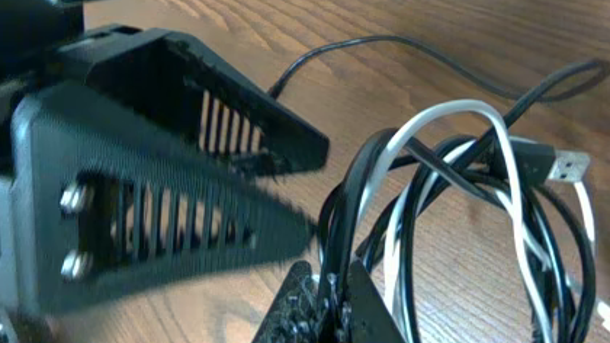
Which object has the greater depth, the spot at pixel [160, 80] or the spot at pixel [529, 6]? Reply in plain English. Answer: From the camera's viewpoint, the farther of the spot at pixel [160, 80] and the spot at pixel [529, 6] is the spot at pixel [529, 6].
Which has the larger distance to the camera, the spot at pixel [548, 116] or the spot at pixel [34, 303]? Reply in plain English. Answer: For the spot at pixel [548, 116] versus the spot at pixel [34, 303], the deeper object is the spot at pixel [548, 116].
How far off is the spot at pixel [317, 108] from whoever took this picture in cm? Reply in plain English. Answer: In camera coordinates, the spot at pixel [317, 108] has a depth of 40 centimeters.
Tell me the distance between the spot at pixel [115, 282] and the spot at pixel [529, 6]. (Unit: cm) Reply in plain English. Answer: The spot at pixel [115, 282] and the spot at pixel [529, 6] sit about 32 centimeters from each other.
